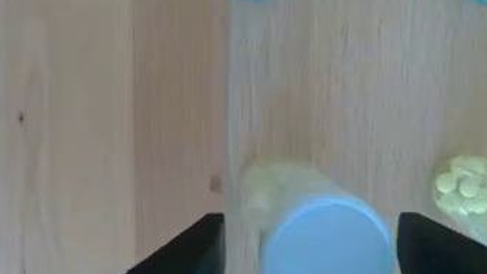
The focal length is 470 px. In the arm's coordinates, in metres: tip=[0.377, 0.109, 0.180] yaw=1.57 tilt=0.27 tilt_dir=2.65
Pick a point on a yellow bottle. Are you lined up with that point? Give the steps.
Yellow bottle: at (327, 261)
Spot straight below the gripper: (304, 237)
Error right in the picture ≈ 0.001 m
Error up in the picture ≈ 0.000 m
Picture right, in the arm's axes = (cos(yaw), sin(yaw)) = (cos(1.57), sin(1.57)) = (0.001, 1.000)
Picture up, in the arm's axes = (-sin(yaw), cos(yaw)) = (-1.000, 0.001)
Move = error right · picture right + error up · picture up = 0.001 · (0.001, 1.000) + 0.000 · (-1.000, 0.001) = (0.000, 0.001) m
Goal = tip + move = (0.377, 0.109) + (0.000, 0.001) = (0.377, 0.110) m
Distance to move = √(0.000² + 0.001²) = 0.001 m
Lined up (within 0.02 m)? 0.001 < 0.02, so yes
